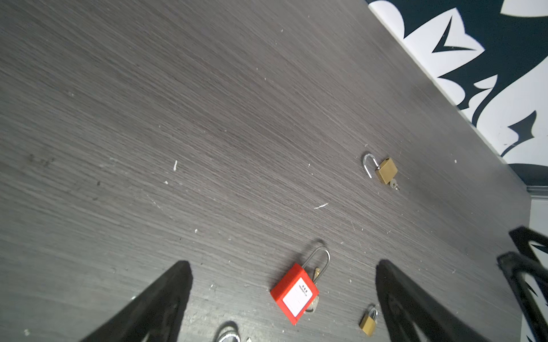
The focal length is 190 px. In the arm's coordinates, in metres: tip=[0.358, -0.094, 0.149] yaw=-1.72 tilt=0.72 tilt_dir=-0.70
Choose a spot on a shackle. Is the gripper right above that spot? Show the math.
Shackle: pixel (320, 248)
Going straight down, the gripper lands at: (229, 226)
Offset right in the image: about 0.118 m
Offset up in the image: about -0.034 m
Image right, in the arm's axes = (cos(yaw), sin(yaw)) = (cos(-1.72), sin(-1.72)) = (-0.149, -0.989)
Image up, in the arm's axes = (-sin(yaw), cos(yaw)) = (0.989, -0.149)
Move = offset right * image right + offset up * image up = 0.118 * (-0.149, -0.989) + (-0.034) * (0.989, -0.149) = (-0.051, -0.112) m
Target = tip + move = (0.358, -0.094) + (-0.051, -0.112) = (0.307, -0.206) m
Distance to move = sqrt((-0.051)^2 + (-0.112)^2) = 0.123 m
Lined up (within 0.02 m)? 0.123 >= 0.02, so no
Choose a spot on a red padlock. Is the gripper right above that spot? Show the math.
Red padlock: pixel (294, 293)
Going straight down, the gripper lands at: (229, 226)
Offset right in the image: about 0.073 m
Offset up in the image: about -0.074 m
Image right, in the arm's axes = (cos(yaw), sin(yaw)) = (cos(-1.72), sin(-1.72)) = (-0.149, -0.989)
Image up, in the arm's axes = (-sin(yaw), cos(yaw)) = (0.989, -0.149)
Move = offset right * image right + offset up * image up = 0.073 * (-0.149, -0.989) + (-0.074) * (0.989, -0.149) = (-0.084, -0.061) m
Target = tip + move = (0.358, -0.094) + (-0.084, -0.061) = (0.274, -0.155) m
Distance to move = sqrt((-0.084)^2 + (-0.061)^2) = 0.104 m
Lined up (within 0.02 m)? 0.104 >= 0.02, so no
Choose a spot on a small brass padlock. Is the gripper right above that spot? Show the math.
Small brass padlock: pixel (368, 324)
Going straight down, the gripper lands at: (229, 226)
Offset right in the image: about 0.200 m
Offset up in the image: about -0.143 m
Image right, in the arm's axes = (cos(yaw), sin(yaw)) = (cos(-1.72), sin(-1.72)) = (-0.149, -0.989)
Image up, in the arm's axes = (-sin(yaw), cos(yaw)) = (0.989, -0.149)
Move = offset right * image right + offset up * image up = 0.200 * (-0.149, -0.989) + (-0.143) * (0.989, -0.149) = (-0.171, -0.176) m
Target = tip + move = (0.358, -0.094) + (-0.171, -0.176) = (0.187, -0.270) m
Distance to move = sqrt((-0.171)^2 + (-0.176)^2) = 0.245 m
Lined up (within 0.02 m)? 0.245 >= 0.02, so no
